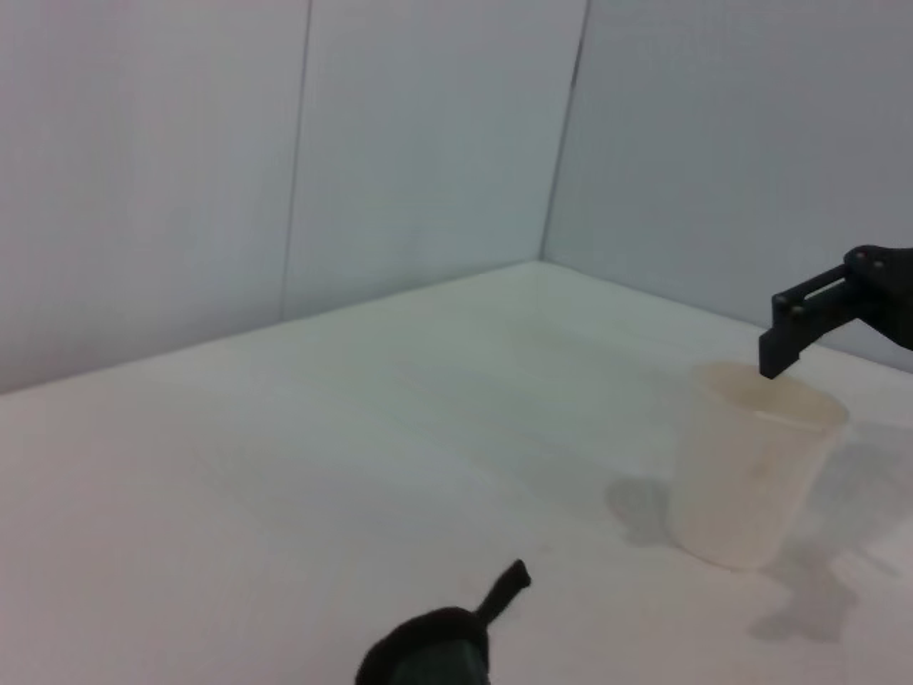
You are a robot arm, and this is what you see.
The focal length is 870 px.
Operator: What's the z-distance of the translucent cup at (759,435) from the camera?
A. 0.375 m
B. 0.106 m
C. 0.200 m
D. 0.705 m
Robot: A.
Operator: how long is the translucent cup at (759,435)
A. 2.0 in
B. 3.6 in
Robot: B.
